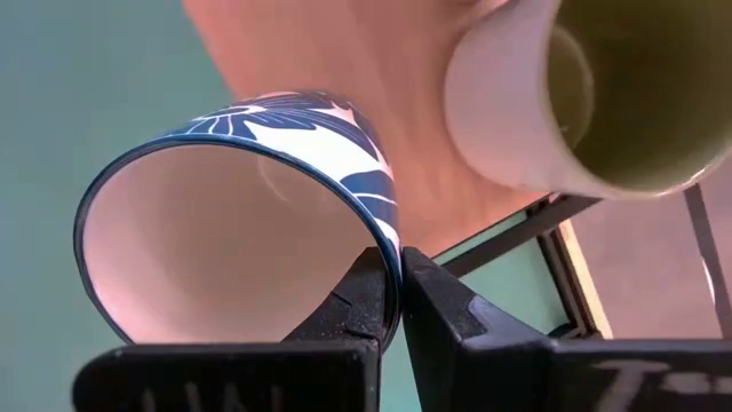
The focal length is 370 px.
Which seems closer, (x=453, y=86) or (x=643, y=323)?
(x=453, y=86)

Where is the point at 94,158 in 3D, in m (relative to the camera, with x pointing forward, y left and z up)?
(0.326, 0.241, 0.044)

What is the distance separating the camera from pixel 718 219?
4.946ft

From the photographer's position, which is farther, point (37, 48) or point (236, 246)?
point (37, 48)

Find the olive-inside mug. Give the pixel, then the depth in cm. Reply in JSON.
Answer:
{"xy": [595, 93], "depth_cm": 21.8}

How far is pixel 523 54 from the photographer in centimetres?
13.7

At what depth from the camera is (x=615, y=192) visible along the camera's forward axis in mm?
142

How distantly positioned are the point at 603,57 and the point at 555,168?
0.360 ft

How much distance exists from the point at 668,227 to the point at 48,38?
1921mm

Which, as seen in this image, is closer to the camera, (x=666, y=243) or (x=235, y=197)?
(x=235, y=197)

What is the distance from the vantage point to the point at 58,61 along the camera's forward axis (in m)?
0.31

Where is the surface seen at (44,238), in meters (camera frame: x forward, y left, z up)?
(0.328, 0.287, -0.028)

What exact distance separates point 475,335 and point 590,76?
0.719 feet

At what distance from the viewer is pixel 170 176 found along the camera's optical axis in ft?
0.40

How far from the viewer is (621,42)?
19.3 cm

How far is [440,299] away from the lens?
7.4cm

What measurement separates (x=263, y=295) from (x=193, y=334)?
0.092 feet

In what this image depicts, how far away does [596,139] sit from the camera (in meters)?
0.21
